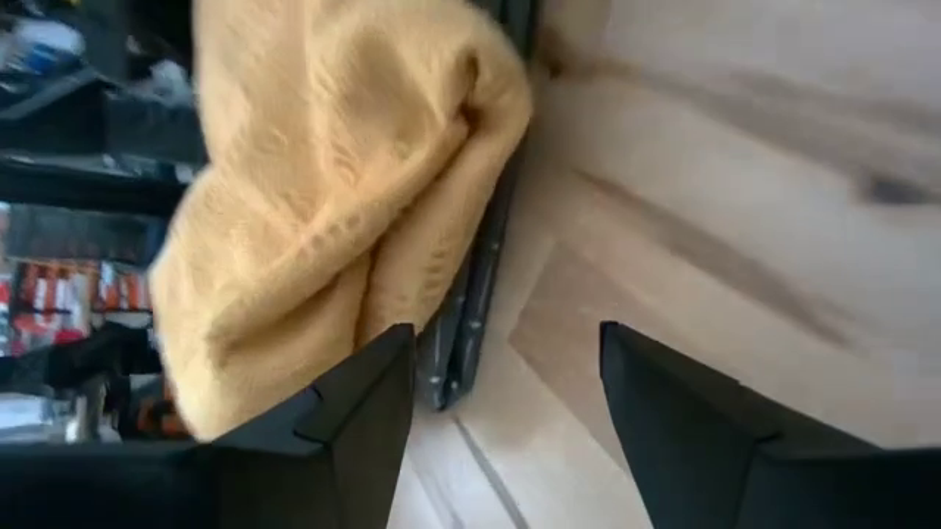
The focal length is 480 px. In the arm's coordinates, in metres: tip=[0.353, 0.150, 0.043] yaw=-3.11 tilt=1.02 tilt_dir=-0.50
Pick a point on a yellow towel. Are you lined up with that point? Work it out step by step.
Yellow towel: at (338, 206)
Where the gripper would land, going straight down: (643, 338)
Error right in the picture ≈ -0.069 m
Error up in the picture ≈ 0.042 m
Picture right, in the arm's axes = (cos(yaw), sin(yaw)) = (cos(-3.11), sin(-3.11)) = (-1.000, -0.032)
Picture up, in the arm's axes = (-sin(yaw), cos(yaw)) = (0.032, -1.000)
Move = error right * picture right + error up * picture up = -0.069 * (-1.000, -0.032) + 0.042 * (0.032, -1.000) = (0.070, -0.040) m
New position = tip + move = (0.353, 0.150) + (0.070, -0.040) = (0.423, 0.110) m
Length of the move = sqrt(0.070^2 + (-0.040)^2) = 0.081 m
Lined up (within 0.02 m)? 0.081 >= 0.02, so no
